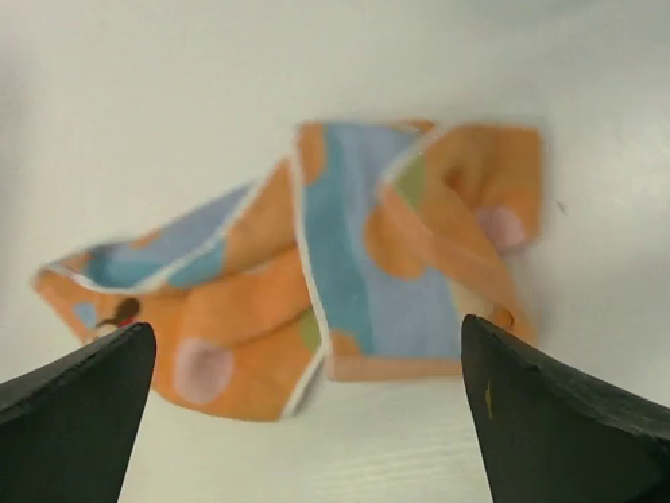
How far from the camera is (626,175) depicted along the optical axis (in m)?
0.256

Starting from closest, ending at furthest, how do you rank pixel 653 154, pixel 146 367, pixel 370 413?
pixel 146 367 → pixel 653 154 → pixel 370 413

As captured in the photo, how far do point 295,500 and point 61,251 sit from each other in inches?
11.60

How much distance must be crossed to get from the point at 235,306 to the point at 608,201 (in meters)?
0.226

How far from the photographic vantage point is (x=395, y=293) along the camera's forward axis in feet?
1.012

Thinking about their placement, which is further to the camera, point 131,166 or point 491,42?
point 131,166

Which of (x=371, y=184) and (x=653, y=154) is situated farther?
(x=371, y=184)

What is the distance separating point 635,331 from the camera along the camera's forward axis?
0.831 feet

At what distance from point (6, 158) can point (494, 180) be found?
0.458 meters

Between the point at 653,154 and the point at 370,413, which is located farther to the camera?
the point at 370,413

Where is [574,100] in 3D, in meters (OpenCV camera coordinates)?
(0.119, -0.075, 0.267)

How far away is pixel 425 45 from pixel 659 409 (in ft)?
0.854

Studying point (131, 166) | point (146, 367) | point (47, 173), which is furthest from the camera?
point (47, 173)

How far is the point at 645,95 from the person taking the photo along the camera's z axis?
25.2cm

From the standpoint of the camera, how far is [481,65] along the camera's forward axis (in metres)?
0.289

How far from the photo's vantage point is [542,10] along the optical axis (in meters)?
0.274

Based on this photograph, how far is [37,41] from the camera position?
0.476m

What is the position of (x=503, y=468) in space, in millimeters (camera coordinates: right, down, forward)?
(37, 47, 115)

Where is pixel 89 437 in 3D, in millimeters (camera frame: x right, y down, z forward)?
(-50, 38, 106)

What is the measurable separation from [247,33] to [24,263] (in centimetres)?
30.6

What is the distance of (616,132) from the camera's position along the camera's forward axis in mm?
258

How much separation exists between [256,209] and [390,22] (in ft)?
0.460

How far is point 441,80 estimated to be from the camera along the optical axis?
0.981 feet
